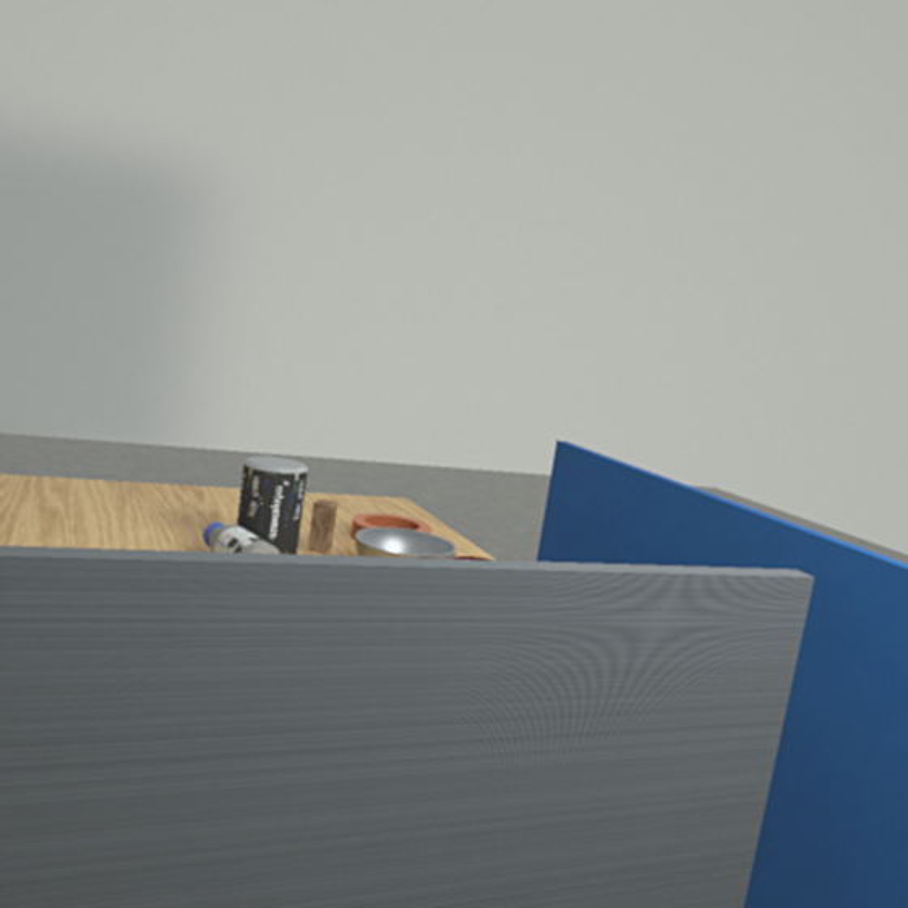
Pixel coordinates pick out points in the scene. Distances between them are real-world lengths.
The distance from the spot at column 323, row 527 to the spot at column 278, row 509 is 3.5 in.
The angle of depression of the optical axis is 8°.
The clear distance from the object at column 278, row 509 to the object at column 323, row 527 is 0.8 in.
